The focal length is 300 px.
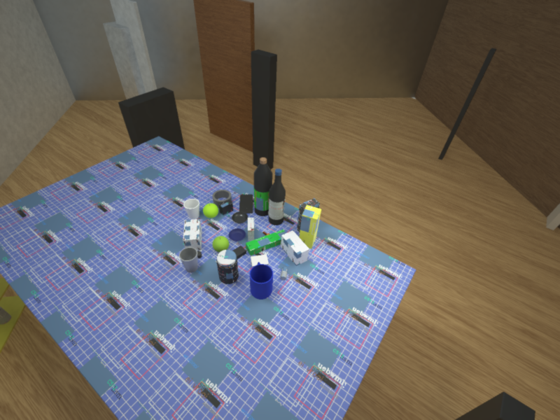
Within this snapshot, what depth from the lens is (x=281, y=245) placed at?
136.1cm

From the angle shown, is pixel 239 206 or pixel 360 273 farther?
pixel 239 206

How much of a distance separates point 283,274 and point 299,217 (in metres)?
0.28

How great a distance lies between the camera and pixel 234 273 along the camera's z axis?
3.860ft

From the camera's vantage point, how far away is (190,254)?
124.9cm

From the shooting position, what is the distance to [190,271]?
123.9 centimetres

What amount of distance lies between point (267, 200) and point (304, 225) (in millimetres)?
256

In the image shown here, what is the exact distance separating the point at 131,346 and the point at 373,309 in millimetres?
883

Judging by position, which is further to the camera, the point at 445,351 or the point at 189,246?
the point at 445,351

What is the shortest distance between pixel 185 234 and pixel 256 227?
332mm

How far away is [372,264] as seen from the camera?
52.02 inches

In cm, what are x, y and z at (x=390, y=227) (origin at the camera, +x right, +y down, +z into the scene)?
(98.5, 15.3, 267.6)

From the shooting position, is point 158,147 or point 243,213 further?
point 158,147

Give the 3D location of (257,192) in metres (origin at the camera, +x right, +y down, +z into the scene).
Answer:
(-0.108, -0.081, 1.418)

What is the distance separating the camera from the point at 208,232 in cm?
141.5

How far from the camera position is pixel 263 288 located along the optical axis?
1118mm

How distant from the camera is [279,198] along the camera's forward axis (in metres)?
1.35
